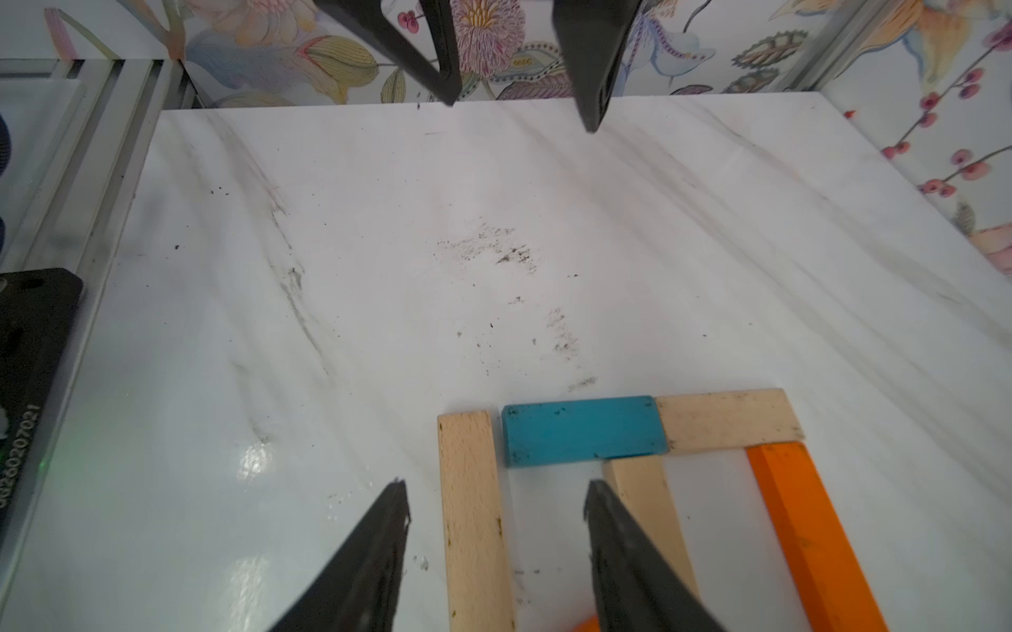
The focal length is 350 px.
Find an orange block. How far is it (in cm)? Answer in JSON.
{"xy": [841, 609], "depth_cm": 17.1}
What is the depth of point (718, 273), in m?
0.280
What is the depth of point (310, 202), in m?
0.260
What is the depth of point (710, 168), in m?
0.342
